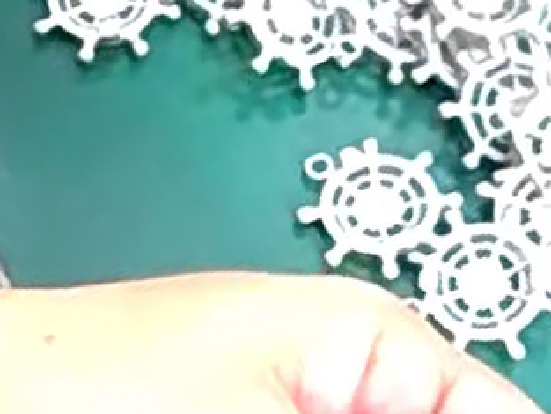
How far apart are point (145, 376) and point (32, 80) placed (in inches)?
5.32

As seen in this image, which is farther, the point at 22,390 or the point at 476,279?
the point at 476,279

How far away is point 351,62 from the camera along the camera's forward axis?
1.066ft

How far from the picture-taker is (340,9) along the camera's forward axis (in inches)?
12.87

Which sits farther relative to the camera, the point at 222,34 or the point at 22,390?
the point at 222,34

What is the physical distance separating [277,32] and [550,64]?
2.43 inches

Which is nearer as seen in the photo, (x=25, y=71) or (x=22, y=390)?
(x=22, y=390)

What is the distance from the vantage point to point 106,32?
32.4cm

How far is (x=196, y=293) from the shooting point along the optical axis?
22.2cm

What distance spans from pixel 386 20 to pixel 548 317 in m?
0.08

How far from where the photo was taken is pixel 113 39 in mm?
322

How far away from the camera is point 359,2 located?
32.8 centimetres

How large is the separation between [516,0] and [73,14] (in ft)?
0.33

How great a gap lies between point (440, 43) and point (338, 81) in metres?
0.02

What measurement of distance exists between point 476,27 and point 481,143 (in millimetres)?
27

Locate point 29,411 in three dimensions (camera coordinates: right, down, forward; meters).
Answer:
(-0.036, 0.030, 0.201)

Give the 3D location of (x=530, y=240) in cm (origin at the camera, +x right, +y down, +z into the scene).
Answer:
(5.5, 0.7, 30.6)

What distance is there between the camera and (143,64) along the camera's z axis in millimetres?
324

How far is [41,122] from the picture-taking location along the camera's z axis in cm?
31.8

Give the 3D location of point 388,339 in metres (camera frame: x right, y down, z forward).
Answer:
(0.018, 0.021, 0.226)

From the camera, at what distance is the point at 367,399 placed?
223 mm
